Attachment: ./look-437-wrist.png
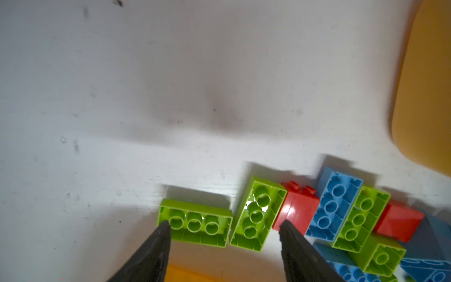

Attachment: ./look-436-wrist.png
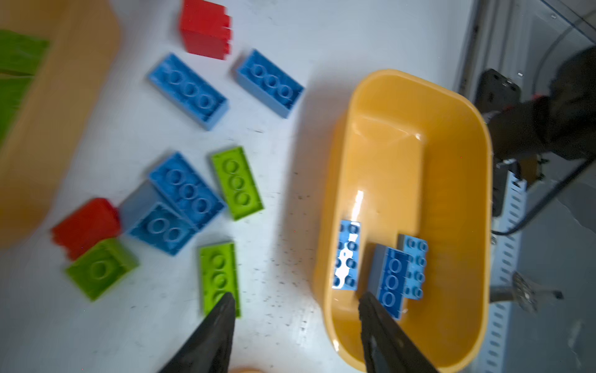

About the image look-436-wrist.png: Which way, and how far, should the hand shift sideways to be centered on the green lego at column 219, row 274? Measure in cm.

6.9 cm to the left

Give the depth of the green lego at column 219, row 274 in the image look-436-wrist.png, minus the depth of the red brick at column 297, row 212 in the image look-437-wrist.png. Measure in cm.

4.9 cm

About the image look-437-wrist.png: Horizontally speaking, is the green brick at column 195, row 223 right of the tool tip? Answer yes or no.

no

